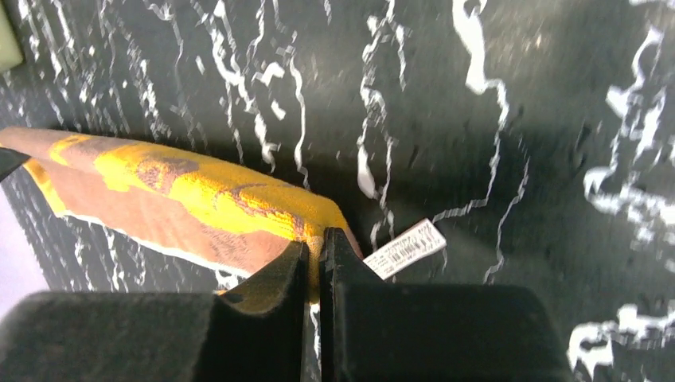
Q: How do the point at (561, 93) and the point at (361, 217) compare, which is closer to the camera?
A: The point at (561, 93).
Q: Quick one: depth of the point at (622, 224)? [mm]
A: 126 millimetres.
Q: What is the distance between the camera and the point at (615, 366)? [mm]
A: 143 millimetres.
Q: Between the point at (643, 33) and the point at (115, 240), what's the distance? [mm]
A: 474 millimetres.
Q: Does the point at (647, 217) lie farther from the camera than the point at (115, 240)? (yes/no)
A: No.
Q: Camera distance of the point at (643, 33)? [mm]
A: 106 millimetres.
Q: How far are the point at (615, 366) and the point at (647, 217) from each other? [mm]
A: 68 millimetres.
